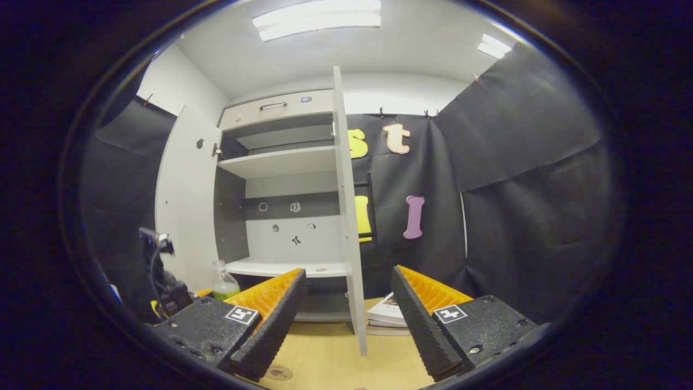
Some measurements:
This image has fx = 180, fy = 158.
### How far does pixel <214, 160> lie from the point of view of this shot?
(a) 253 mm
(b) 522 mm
(b)

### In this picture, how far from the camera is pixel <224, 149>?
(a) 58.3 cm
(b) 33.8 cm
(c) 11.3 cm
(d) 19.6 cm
(a)

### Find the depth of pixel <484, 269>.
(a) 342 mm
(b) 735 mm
(b)

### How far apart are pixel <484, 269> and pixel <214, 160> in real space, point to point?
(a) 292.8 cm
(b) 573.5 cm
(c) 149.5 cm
(c)

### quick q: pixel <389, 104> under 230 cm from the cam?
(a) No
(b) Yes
(b)

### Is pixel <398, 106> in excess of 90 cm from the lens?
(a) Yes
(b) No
(a)

